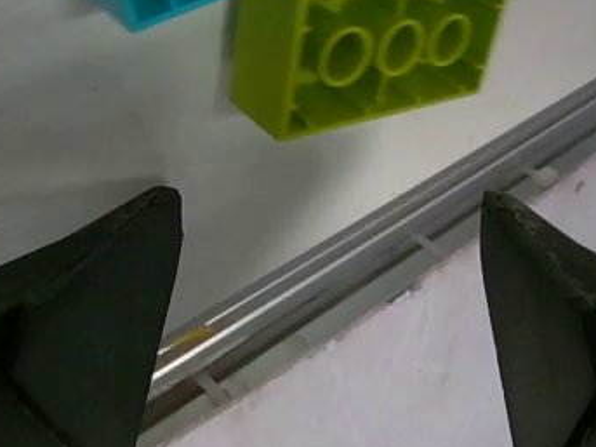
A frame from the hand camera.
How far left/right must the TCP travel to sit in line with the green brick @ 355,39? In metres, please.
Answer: Seen from the wrist camera, the green brick @ 355,39 is offset from the fingertips by 0.006 metres to the right.
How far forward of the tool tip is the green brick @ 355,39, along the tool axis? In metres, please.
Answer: In the gripper's forward direction, the gap from the tips to the green brick @ 355,39 measures 0.022 metres.
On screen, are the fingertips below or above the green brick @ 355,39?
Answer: The fingertips appear below the green brick @ 355,39 in the photo.
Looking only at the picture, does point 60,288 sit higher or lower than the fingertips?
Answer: In the picture, point 60,288 appears lower than the fingertips.
